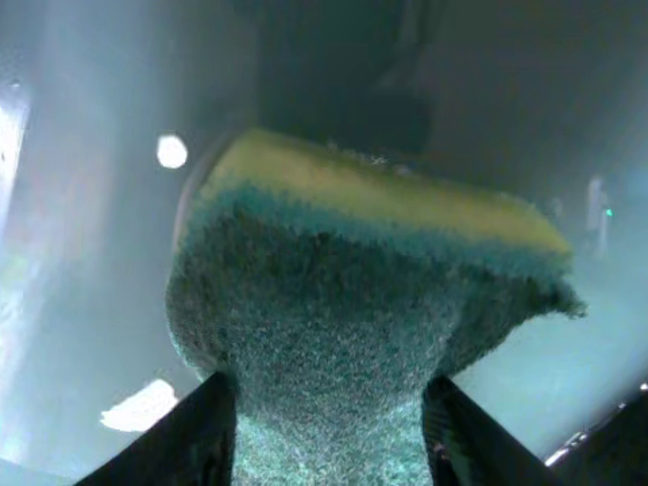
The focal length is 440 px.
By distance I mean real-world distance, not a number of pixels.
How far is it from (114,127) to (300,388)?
0.209 ft

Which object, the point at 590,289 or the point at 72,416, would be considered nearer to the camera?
the point at 590,289

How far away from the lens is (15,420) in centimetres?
12.7

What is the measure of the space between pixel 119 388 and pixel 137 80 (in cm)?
8.4

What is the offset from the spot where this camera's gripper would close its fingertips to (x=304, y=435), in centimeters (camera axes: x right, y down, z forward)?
(-0.4, 1.0, 0.4)

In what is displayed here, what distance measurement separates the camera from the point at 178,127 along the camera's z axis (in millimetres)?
85

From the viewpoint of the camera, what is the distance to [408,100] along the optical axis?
0.269 feet

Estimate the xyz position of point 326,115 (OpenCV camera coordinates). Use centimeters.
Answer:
(0.0, -2.4, 8.3)

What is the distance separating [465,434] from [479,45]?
2.62 inches

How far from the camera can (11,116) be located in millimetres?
83

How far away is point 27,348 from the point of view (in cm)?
11.3

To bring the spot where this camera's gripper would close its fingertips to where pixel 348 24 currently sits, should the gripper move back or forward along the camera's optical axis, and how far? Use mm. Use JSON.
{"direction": "back", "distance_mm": 20}

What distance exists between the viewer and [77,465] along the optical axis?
138 mm

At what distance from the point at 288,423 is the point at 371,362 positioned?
26 millimetres

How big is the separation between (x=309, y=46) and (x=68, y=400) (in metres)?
0.115

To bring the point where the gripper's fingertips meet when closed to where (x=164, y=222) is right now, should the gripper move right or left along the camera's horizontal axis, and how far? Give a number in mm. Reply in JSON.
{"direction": "left", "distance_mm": 35}

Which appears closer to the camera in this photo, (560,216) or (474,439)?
(474,439)

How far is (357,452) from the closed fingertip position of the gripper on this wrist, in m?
0.019

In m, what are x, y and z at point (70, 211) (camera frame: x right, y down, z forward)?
(-0.054, -0.007, 0.094)

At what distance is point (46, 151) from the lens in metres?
0.087

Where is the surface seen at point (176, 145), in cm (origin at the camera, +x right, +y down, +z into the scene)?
(-2.9, -1.9, 8.6)

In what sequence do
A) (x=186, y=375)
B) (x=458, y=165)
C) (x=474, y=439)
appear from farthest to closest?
1. (x=186, y=375)
2. (x=458, y=165)
3. (x=474, y=439)

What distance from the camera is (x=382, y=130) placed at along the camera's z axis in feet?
0.277

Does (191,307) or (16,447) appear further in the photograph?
(16,447)

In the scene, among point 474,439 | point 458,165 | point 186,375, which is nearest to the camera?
point 474,439

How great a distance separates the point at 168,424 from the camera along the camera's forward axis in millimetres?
69
